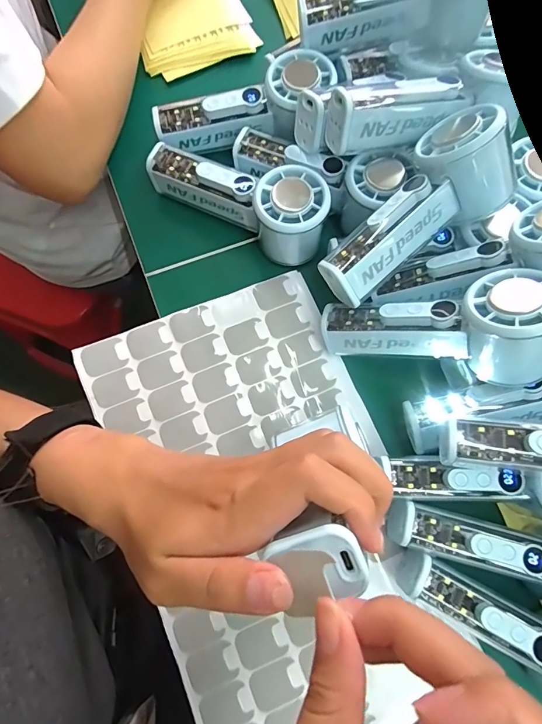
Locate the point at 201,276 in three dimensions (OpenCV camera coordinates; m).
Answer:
(-0.063, -0.077, 0.362)

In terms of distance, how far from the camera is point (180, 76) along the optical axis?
1.281 feet

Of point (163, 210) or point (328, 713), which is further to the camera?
point (163, 210)

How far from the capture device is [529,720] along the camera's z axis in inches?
3.77

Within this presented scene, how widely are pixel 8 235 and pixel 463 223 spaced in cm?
47.7

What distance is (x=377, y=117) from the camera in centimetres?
27.9

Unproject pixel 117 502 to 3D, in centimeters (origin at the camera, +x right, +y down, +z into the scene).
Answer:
(-7.8, 7.1, 20.2)

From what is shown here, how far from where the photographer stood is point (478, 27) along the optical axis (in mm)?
321

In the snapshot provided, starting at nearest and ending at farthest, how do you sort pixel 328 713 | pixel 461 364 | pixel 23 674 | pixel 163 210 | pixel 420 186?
pixel 328 713 < pixel 23 674 < pixel 420 186 < pixel 461 364 < pixel 163 210

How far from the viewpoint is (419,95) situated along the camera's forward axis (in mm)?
284

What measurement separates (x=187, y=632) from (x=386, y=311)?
0.878ft

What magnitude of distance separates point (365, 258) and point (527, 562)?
0.741 ft

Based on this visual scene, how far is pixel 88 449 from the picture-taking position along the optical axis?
230 millimetres

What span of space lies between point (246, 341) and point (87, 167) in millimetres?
188

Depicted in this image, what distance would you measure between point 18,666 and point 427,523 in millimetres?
241

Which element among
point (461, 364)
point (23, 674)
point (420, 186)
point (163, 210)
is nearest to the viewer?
point (23, 674)

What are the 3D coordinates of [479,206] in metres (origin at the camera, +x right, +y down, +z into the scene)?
(0.149, -0.111, 0.285)

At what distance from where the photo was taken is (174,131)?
1.111 ft

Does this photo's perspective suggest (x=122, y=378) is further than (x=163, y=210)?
No

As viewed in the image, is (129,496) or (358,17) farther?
(358,17)

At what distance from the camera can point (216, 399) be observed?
12.56 inches

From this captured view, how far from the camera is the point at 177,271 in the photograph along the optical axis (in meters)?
0.35

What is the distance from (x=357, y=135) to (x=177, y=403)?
0.783 ft
